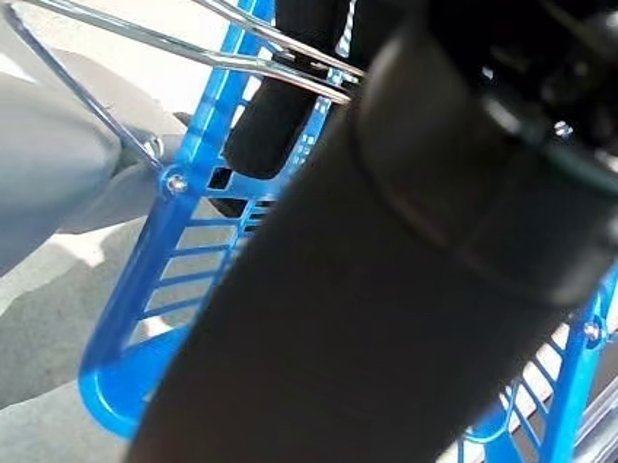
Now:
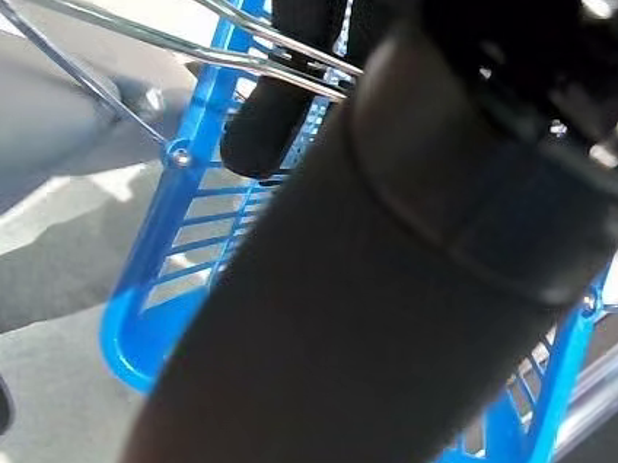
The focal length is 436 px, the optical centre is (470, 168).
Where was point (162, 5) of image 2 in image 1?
[139, 62]
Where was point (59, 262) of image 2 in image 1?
[36, 338]
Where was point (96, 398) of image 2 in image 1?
out of view
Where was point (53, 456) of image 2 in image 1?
out of view
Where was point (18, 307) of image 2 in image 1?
out of view
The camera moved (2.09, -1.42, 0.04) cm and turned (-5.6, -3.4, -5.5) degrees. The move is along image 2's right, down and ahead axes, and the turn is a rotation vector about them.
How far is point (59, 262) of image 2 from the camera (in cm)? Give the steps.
Match in image 1: (36, 338)
Lens distortion: too large to triangulate
Depth by eye ≈ 43.0 cm
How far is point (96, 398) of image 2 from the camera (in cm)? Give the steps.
Match in image 1: out of view, so can't triangulate
Depth by eye ≈ 43.8 cm
